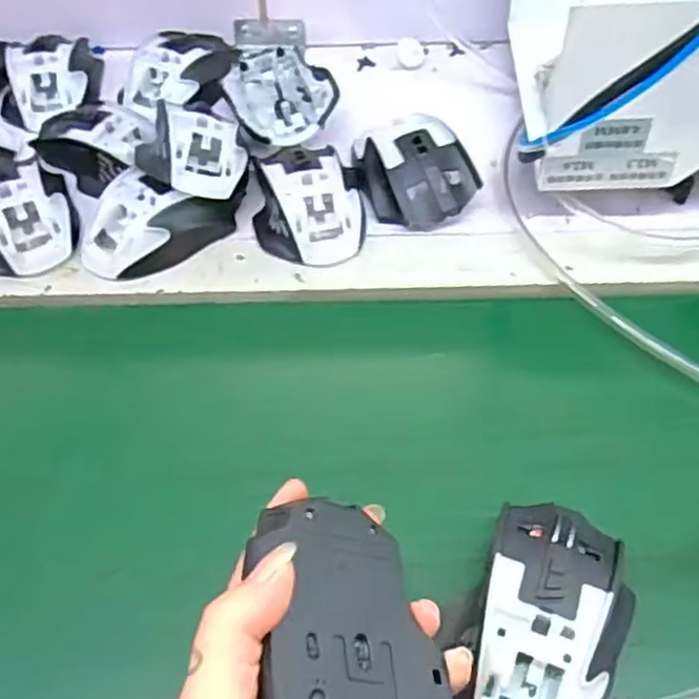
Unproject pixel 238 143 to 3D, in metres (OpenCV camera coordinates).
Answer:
(-0.076, -0.140, 0.507)

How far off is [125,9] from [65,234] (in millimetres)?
284

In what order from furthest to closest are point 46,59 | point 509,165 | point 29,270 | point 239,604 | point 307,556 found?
point 46,59 → point 509,165 → point 29,270 → point 307,556 → point 239,604

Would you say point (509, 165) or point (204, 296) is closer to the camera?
point (204, 296)

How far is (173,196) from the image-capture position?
0.477 metres

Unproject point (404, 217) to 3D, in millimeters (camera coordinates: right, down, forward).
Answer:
(37, -89, 497)

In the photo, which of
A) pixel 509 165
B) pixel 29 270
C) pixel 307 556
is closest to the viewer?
pixel 307 556

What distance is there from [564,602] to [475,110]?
0.405 metres

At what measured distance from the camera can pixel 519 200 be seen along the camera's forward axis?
0.520m

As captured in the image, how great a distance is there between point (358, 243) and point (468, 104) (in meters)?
0.186

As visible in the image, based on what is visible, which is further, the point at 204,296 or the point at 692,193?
the point at 692,193

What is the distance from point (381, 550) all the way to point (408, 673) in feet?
0.158

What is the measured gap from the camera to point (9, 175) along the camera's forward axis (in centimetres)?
49.2

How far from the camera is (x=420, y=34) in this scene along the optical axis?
64.4cm

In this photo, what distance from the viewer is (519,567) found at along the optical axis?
0.325m

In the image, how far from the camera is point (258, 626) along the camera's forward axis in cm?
23.1

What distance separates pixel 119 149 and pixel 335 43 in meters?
0.237

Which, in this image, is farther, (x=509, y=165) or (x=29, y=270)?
(x=509, y=165)

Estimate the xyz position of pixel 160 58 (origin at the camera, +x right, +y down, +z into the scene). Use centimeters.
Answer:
(-14.8, -22.8, 58.4)

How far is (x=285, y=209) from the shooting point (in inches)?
18.73

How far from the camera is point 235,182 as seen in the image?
1.601ft

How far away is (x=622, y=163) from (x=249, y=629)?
0.378m

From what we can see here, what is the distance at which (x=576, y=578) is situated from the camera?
1.058ft
